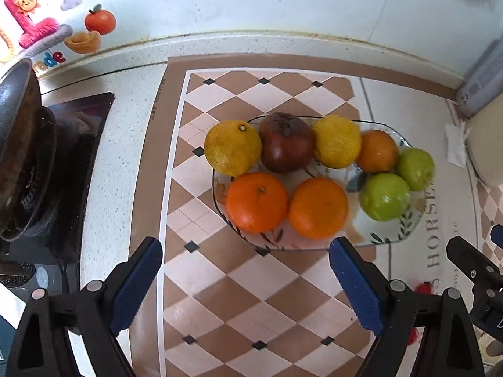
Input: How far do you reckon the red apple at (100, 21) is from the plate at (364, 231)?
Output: 19.3 inches
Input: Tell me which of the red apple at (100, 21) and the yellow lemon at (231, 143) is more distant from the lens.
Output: the red apple
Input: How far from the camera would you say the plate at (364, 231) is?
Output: 9.1 inches
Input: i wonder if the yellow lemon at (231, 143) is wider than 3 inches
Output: no
